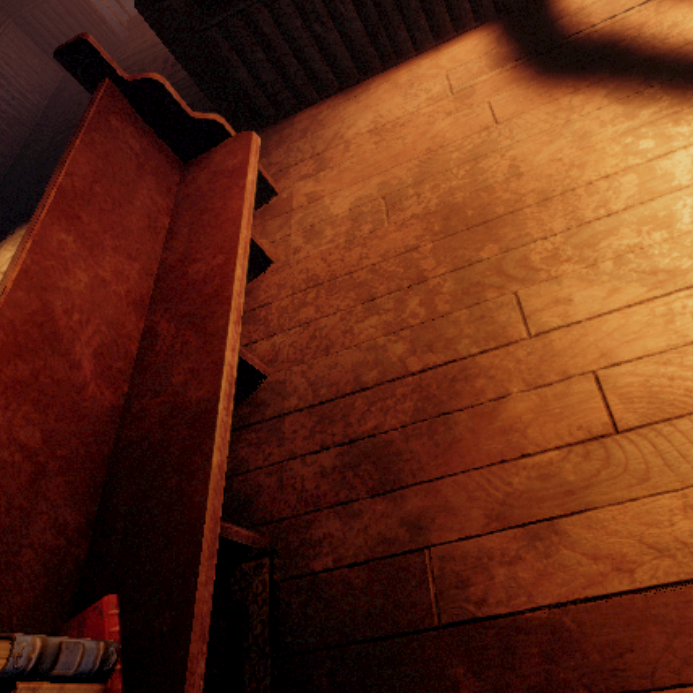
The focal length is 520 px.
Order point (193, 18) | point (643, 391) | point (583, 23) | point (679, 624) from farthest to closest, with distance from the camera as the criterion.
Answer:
point (193, 18) → point (583, 23) → point (643, 391) → point (679, 624)

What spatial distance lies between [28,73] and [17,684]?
8051 mm

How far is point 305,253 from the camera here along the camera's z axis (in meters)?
3.13

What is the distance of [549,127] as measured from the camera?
2683 millimetres

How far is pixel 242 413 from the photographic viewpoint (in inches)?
107

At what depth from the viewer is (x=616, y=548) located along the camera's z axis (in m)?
1.62

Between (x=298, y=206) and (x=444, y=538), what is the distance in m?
2.30

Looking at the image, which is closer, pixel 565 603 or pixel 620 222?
pixel 565 603

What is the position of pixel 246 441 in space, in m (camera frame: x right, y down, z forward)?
(-0.46, 0.45, 2.62)

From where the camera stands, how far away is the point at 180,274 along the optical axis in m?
2.66

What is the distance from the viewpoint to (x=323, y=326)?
9.05 feet

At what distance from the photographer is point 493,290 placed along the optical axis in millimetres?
2345

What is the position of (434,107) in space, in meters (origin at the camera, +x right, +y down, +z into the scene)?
(0.59, -1.58, 3.26)

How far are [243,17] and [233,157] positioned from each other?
1234 millimetres

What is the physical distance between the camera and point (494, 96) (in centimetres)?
304

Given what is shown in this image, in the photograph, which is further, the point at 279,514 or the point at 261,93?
the point at 261,93

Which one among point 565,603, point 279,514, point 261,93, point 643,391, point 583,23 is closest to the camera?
point 565,603

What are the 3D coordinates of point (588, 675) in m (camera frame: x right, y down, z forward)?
(0.72, 0.96, 1.53)

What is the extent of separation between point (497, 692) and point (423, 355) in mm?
1258

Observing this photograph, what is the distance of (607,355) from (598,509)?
0.59 meters

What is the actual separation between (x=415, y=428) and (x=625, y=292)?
3.43 feet

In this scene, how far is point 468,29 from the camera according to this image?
3.53 meters

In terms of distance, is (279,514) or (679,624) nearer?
(679,624)
